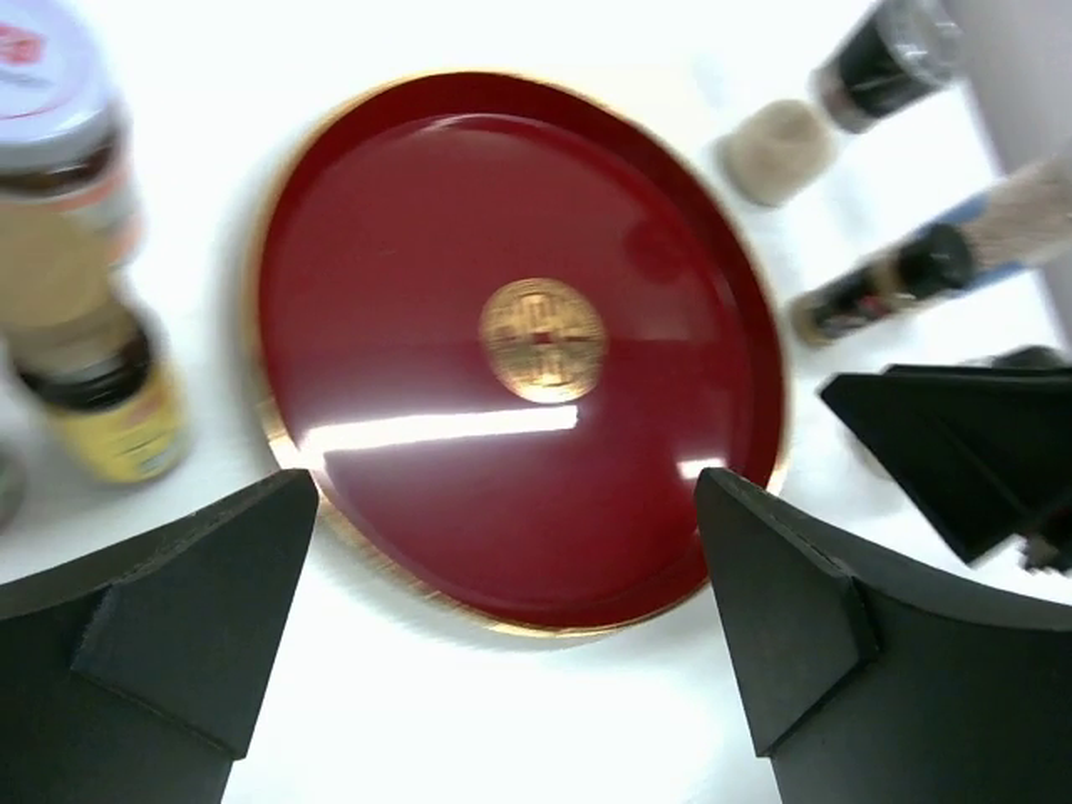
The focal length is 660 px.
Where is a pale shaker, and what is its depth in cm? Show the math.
Position in the image: (779, 151)
Endpoints: (733, 185), (821, 117)
Apparent span = √((821 - 733)² + (185 - 117)²) = 111 px
Physical span ≈ 6.9 cm
Distance from the camera = focal length × physical span / apparent span = 660 × 6.9 / 111 = 41.0 cm
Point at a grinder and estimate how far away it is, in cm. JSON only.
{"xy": [880, 59], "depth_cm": 35.1}
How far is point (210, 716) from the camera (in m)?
0.103
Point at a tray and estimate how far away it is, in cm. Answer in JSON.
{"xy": [419, 218], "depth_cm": 34.1}
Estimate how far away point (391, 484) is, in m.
0.298
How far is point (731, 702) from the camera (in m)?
0.344
